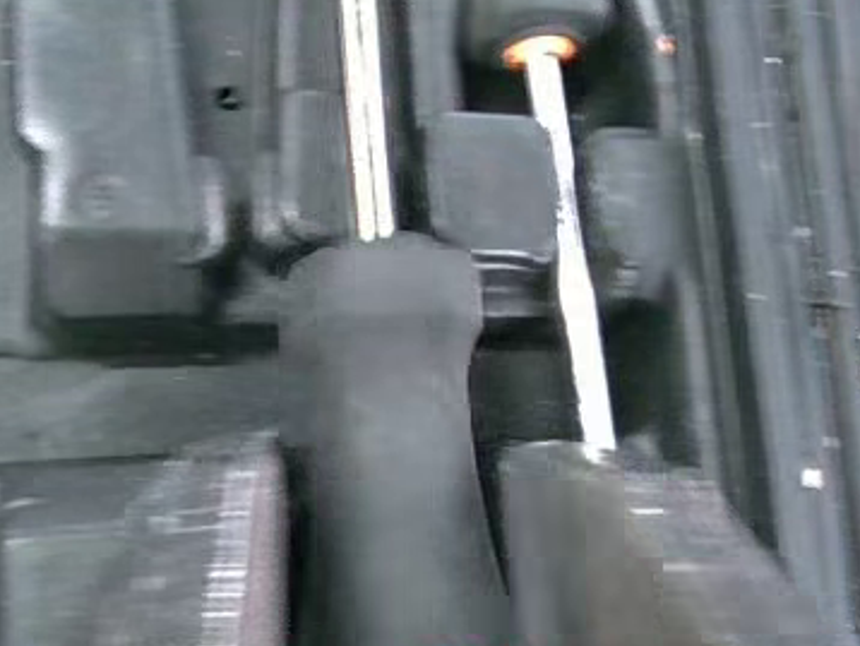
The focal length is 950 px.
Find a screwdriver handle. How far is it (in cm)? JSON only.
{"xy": [395, 515], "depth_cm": 9.1}
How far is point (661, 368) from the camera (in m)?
0.12
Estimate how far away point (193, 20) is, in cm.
12.2
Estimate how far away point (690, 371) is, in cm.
12.3
